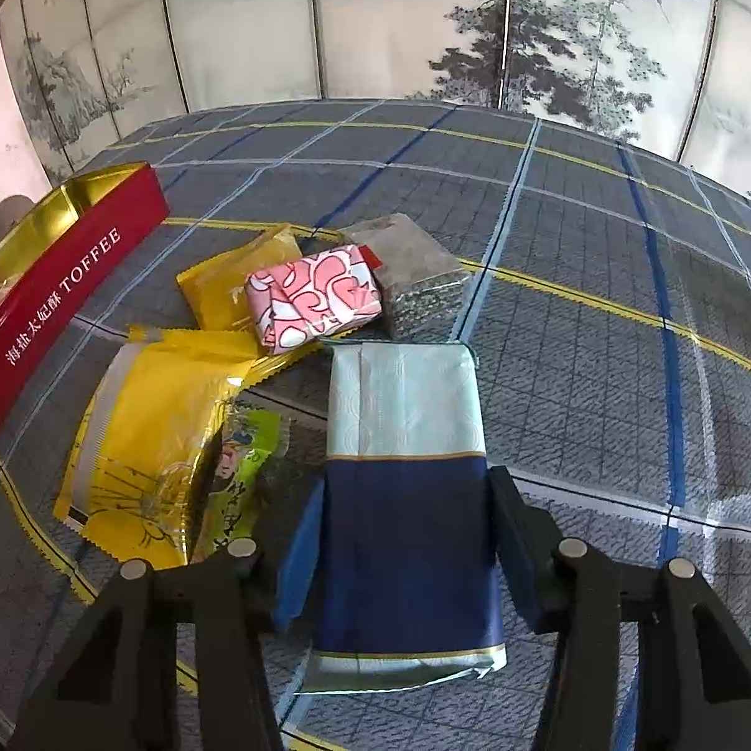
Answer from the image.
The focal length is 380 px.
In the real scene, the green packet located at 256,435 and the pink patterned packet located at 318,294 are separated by 5.5cm, point to point.
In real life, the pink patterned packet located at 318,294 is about 4.8cm long.
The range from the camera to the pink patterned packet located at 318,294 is 13.7cm.
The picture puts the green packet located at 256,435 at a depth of 11.8cm.
